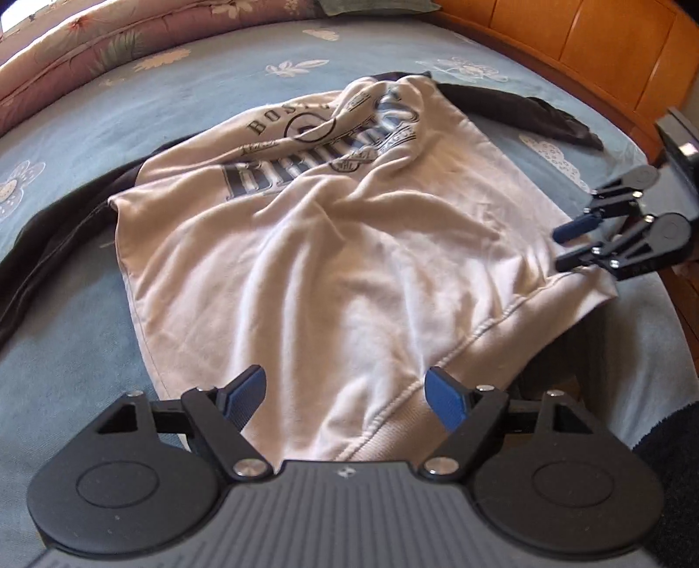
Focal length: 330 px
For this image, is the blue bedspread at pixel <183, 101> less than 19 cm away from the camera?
no

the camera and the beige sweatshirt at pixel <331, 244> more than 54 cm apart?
no

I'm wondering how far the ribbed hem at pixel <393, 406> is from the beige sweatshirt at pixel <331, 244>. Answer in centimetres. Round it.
13

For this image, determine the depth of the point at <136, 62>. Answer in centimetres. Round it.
52

